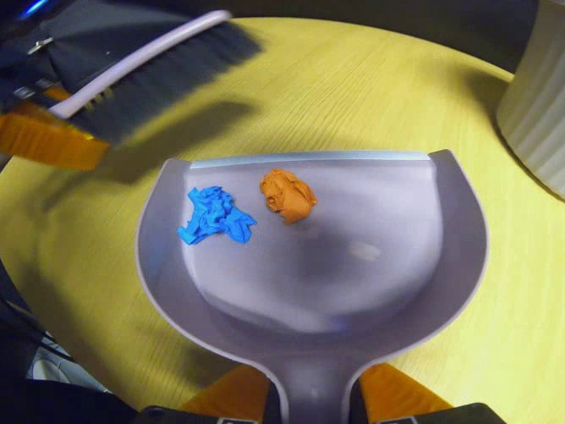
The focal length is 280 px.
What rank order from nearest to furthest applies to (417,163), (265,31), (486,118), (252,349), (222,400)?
(222,400), (252,349), (417,163), (486,118), (265,31)

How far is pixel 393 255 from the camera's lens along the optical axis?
0.477ft

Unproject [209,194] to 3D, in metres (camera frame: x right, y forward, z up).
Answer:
(-0.049, 0.178, 0.014)

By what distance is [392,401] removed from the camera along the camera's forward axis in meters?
0.069

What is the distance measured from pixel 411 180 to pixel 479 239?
0.211 feet

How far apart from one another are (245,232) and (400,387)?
0.129 meters

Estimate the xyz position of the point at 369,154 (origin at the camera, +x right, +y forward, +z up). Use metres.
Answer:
(0.056, 0.170, 0.044)

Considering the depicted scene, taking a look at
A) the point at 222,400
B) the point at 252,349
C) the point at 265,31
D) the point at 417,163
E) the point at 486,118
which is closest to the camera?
the point at 222,400

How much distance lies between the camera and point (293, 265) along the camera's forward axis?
155 millimetres

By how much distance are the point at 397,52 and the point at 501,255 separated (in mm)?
356

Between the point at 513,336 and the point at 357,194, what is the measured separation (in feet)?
0.562

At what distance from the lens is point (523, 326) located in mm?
124

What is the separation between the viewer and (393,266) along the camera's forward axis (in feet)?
0.468

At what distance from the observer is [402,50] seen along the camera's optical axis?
1.051ft

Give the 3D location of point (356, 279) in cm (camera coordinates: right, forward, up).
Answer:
(4.1, 14.4, -4.3)

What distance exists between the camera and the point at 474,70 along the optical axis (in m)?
0.287

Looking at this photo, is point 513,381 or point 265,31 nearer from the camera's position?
point 513,381

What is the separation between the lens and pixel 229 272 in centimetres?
15.7

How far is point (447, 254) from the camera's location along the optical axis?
0.133m

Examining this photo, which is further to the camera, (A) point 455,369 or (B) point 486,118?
(B) point 486,118

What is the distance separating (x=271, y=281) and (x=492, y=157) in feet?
0.791

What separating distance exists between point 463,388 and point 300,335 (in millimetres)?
130

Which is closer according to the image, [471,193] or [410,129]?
[471,193]
